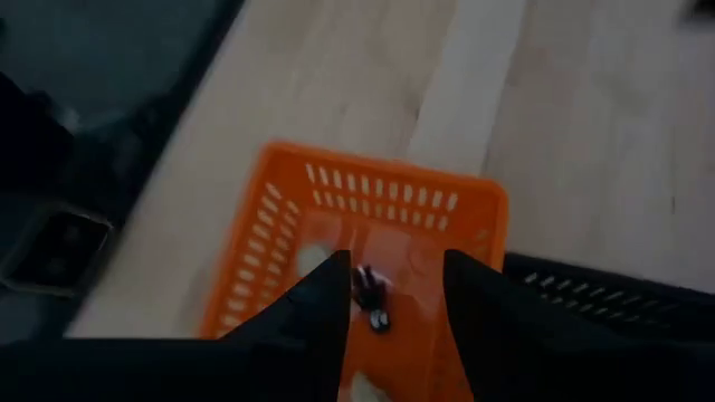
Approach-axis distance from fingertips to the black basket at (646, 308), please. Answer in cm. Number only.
3.6

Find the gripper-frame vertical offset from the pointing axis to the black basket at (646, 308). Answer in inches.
1.7 down

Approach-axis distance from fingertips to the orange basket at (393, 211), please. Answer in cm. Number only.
8.7

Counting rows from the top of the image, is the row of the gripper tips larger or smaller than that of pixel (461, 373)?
smaller

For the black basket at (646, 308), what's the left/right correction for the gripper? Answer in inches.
4.5 right

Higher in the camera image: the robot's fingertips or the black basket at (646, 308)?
the robot's fingertips

